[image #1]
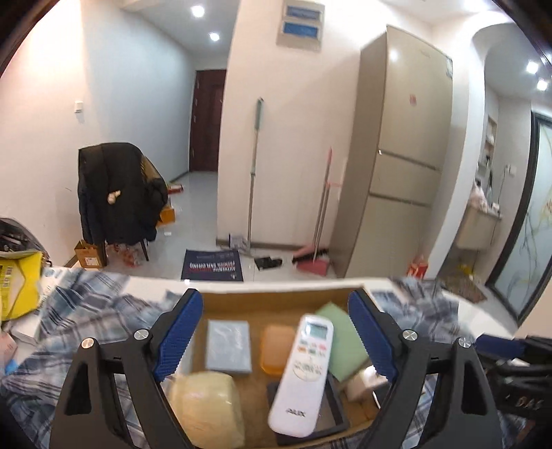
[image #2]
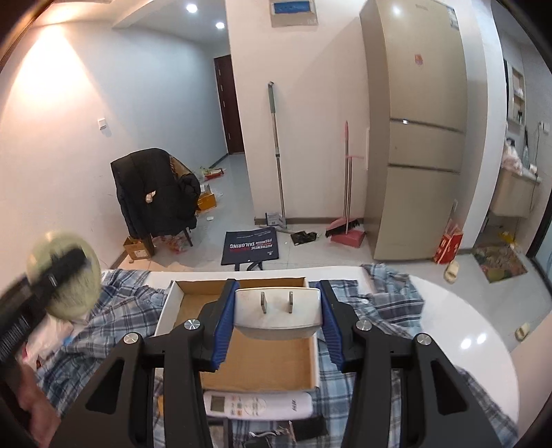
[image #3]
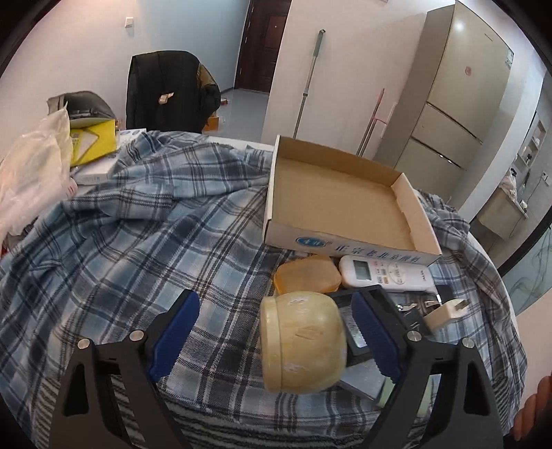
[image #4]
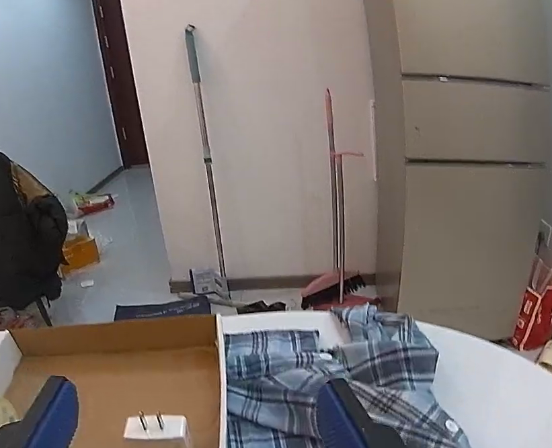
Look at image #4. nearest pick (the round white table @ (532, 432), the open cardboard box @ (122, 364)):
the round white table
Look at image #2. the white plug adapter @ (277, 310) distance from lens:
10 cm
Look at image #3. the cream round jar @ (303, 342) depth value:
10 cm
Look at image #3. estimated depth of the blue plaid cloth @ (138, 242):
19 cm
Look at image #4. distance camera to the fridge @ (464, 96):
108 cm
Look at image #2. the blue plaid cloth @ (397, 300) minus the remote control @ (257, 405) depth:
9 cm
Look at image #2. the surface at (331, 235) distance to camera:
157 cm
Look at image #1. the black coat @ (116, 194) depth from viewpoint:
98 cm
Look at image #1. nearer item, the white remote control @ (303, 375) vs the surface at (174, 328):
the surface at (174, 328)
